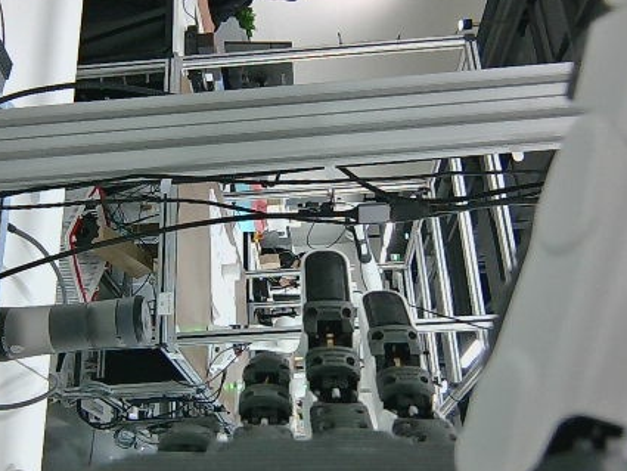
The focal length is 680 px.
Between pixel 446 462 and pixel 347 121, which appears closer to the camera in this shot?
pixel 446 462

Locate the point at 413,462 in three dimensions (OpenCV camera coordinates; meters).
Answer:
(0.016, 0.036, 0.107)

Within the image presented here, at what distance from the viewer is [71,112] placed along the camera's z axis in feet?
1.729

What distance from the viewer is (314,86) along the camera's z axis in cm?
53.1

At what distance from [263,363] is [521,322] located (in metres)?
0.148

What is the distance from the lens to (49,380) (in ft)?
3.644

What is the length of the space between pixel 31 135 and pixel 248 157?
0.557ft

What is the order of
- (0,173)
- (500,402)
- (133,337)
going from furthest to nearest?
1. (133,337)
2. (0,173)
3. (500,402)

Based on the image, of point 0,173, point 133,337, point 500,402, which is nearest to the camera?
point 500,402

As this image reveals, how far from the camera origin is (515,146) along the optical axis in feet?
1.718

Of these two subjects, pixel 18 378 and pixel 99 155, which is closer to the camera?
pixel 99 155

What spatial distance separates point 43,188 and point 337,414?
1.317 ft

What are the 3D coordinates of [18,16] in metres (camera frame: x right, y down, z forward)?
(-0.485, -0.360, 1.106)

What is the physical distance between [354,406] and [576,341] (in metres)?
0.136

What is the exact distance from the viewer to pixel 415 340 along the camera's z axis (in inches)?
9.40

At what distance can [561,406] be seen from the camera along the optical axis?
0.088 metres

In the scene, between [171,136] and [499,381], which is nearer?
[499,381]

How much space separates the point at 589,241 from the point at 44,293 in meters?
1.140

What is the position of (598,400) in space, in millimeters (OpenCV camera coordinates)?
(35, 20, 86)

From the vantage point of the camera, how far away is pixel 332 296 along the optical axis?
0.230m

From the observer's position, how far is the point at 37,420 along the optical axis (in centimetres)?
105.3

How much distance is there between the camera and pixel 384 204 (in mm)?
532

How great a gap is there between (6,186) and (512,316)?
1.633 feet
